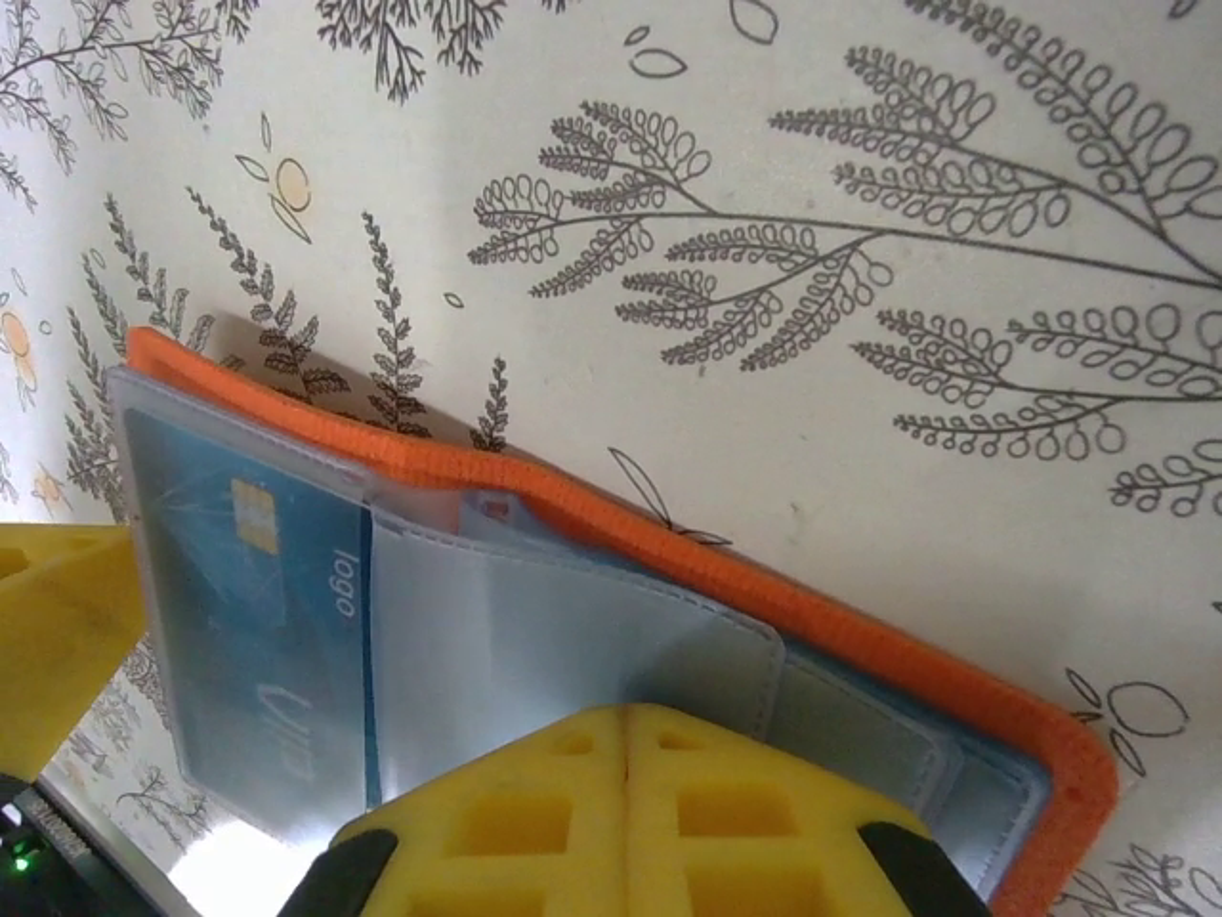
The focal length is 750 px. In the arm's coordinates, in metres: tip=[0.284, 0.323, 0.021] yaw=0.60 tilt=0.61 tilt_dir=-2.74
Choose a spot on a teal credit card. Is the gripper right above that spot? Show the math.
Teal credit card: at (256, 553)
Spot straight below the gripper: (659, 707)
Error right in the picture ≈ -0.060 m
Error up in the picture ≈ 0.015 m
Picture right, in the arm's axes = (cos(yaw), sin(yaw)) = (cos(0.60), sin(0.60)) = (0.825, 0.565)
Picture up, in the arm's axes = (-sin(yaw), cos(yaw)) = (-0.565, 0.825)
Move = error right * picture right + error up * picture up = -0.060 * (0.825, 0.565) + 0.015 * (-0.565, 0.825) = (-0.058, -0.022) m
New position = tip + move = (0.284, 0.323) + (-0.058, -0.022) = (0.226, 0.301) m
Length of the move = sqrt((-0.058)^2 + (-0.022)^2) = 0.062 m
Lined up (within 0.02 m)? 0.062 >= 0.02, so no
